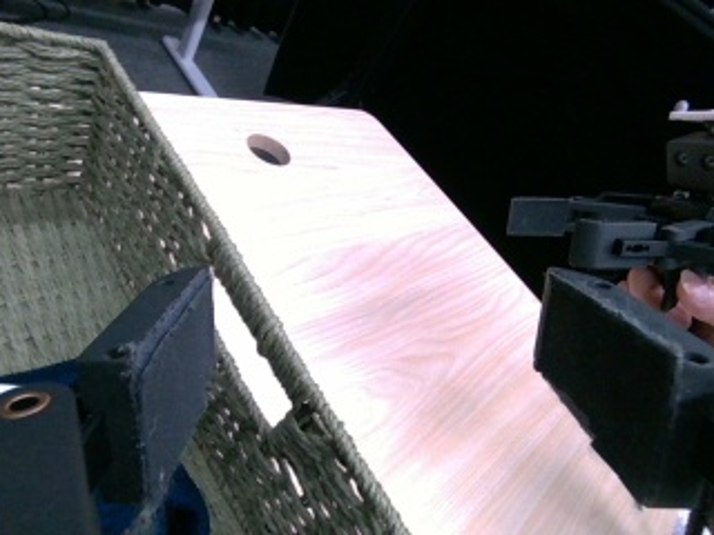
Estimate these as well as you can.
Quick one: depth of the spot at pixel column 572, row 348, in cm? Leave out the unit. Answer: 9.3
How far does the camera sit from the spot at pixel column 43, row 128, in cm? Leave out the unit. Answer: 28.5
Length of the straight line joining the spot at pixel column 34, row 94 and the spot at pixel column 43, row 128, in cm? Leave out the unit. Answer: 2.4
